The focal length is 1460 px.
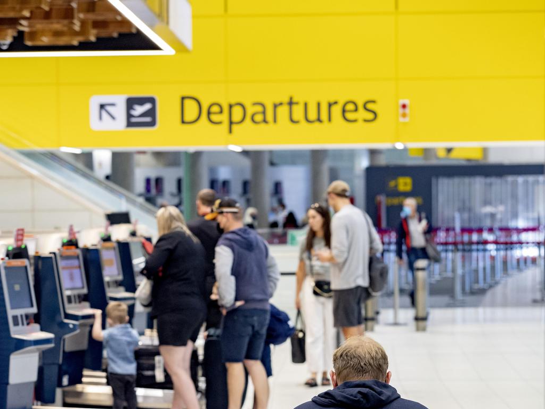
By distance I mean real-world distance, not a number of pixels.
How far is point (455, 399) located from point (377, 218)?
37.3ft

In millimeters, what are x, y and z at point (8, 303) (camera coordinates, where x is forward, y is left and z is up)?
(7795, 1407, -528)

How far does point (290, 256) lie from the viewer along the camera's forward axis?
14494 millimetres

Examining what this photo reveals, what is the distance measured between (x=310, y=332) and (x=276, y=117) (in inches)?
66.1

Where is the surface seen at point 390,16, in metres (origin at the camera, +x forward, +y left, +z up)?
(11.20, -0.90, 1.43)

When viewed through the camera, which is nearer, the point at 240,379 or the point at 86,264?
the point at 240,379

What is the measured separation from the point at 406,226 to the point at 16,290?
9.90m

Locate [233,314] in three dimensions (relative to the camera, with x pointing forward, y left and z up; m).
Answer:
(8.46, 0.23, -0.63)

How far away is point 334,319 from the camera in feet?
32.7

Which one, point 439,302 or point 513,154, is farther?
point 513,154

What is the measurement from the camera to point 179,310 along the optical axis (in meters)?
8.43

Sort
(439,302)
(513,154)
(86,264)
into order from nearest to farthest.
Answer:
(86,264) → (439,302) → (513,154)

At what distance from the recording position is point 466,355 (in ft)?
43.3

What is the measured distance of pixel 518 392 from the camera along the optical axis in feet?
34.8

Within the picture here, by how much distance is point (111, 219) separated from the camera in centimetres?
1449

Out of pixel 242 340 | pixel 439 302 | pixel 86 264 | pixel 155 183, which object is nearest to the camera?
pixel 242 340

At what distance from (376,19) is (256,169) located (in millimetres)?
33556

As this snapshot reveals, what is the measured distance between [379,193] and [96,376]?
10.7 m

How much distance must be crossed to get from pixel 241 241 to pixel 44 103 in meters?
3.64

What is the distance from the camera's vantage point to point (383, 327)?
16.2 m

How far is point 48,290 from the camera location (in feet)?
29.6

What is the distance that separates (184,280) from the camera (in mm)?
8477

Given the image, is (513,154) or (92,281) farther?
(513,154)
